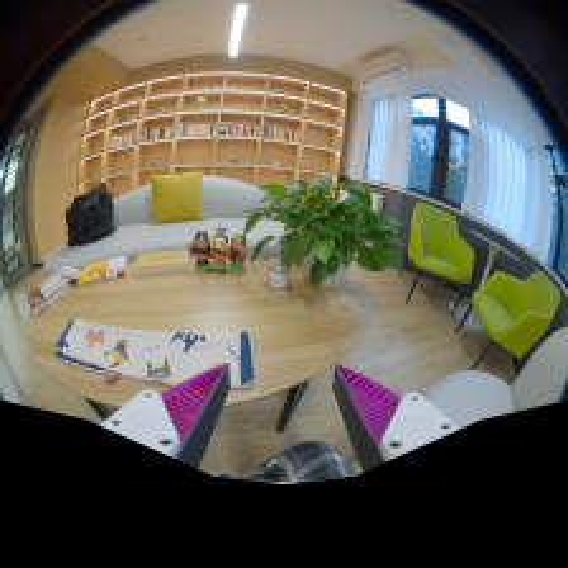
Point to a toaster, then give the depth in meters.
The camera can't see the toaster from here.
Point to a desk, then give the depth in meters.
(305, 330), 0.519 m
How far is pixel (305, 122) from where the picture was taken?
It's 2.442 m away.
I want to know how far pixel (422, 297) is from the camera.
Roughly 1.817 m from the viewpoint.
